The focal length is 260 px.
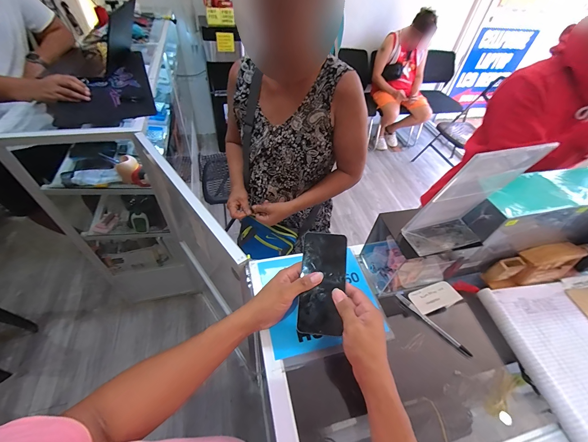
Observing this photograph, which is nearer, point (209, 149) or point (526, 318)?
point (526, 318)

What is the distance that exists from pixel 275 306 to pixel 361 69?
265.2 cm

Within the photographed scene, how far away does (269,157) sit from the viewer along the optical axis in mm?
749

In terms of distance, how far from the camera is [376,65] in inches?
90.51

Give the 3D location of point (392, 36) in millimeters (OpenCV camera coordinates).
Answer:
(813, -1523, 2140)

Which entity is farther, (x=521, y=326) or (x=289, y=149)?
(x=289, y=149)

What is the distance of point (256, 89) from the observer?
27.83 inches

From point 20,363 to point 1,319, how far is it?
23.3 centimetres

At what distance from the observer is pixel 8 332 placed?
1163 millimetres

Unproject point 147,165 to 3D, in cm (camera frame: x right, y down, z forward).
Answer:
(-52.9, -19.9, 93.4)

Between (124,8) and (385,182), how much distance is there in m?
2.079

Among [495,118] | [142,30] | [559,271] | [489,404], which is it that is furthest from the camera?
[142,30]

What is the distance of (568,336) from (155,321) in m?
1.512

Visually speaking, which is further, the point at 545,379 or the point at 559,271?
the point at 559,271

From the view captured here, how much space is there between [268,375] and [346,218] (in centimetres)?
178.6

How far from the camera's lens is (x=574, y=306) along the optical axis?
517 millimetres

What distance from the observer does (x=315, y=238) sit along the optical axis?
0.451 metres

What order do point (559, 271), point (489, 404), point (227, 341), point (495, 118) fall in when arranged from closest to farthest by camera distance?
point (227, 341)
point (559, 271)
point (489, 404)
point (495, 118)

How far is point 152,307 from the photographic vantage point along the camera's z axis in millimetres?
1378

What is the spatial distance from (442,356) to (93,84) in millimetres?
1359

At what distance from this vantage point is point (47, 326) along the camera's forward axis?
4.032 feet

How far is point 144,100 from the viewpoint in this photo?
2.945 ft

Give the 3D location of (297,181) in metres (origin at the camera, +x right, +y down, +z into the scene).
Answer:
(0.011, -0.114, 0.758)
